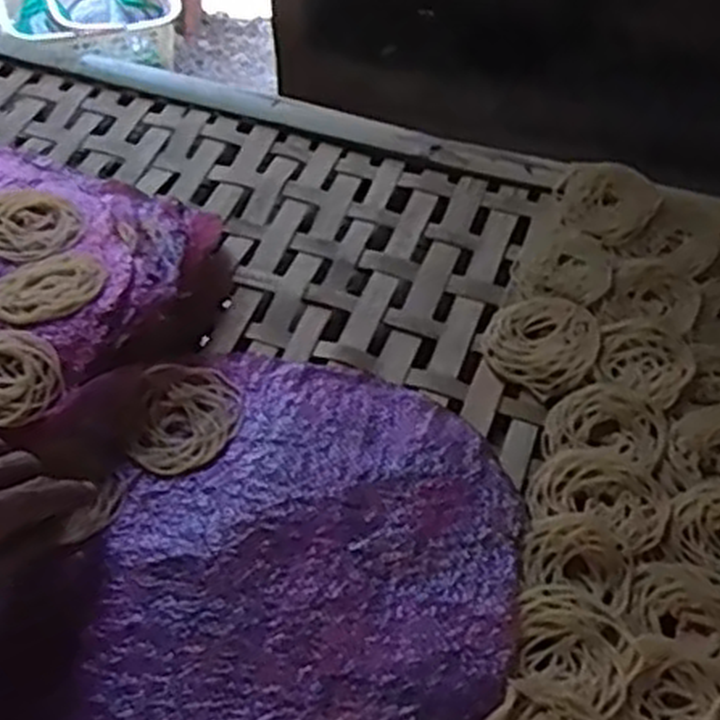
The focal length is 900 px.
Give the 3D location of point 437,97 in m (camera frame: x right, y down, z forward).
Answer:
(0.089, -0.304, 1.058)

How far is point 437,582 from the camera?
0.488 m

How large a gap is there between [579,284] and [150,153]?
13.46 inches

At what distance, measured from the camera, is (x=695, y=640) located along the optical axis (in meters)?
0.470

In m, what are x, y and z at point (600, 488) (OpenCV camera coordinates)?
(0.139, 0.075, 0.524)

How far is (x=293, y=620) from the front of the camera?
1.549 feet

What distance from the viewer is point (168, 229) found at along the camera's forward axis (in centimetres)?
60.5

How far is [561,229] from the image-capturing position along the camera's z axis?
64.7cm

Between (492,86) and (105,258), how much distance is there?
0.617 m

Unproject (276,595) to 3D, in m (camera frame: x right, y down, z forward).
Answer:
(-0.045, 0.127, 0.480)

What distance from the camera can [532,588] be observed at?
48.3 cm

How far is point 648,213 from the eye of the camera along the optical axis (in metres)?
0.647

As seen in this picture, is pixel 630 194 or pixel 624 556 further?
pixel 630 194

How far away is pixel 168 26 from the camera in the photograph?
2.131m

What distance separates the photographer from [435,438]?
0.547 m

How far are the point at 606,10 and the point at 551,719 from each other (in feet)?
2.603

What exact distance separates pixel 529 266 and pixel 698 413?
0.499ft

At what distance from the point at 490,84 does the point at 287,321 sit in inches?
22.23

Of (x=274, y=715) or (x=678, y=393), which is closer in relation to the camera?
(x=274, y=715)

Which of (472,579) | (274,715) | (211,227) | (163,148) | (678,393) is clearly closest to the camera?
(274,715)

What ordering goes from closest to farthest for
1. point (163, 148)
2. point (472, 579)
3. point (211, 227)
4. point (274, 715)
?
1. point (274, 715)
2. point (472, 579)
3. point (211, 227)
4. point (163, 148)

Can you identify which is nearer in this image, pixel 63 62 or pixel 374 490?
pixel 374 490

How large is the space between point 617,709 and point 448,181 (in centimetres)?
39.4
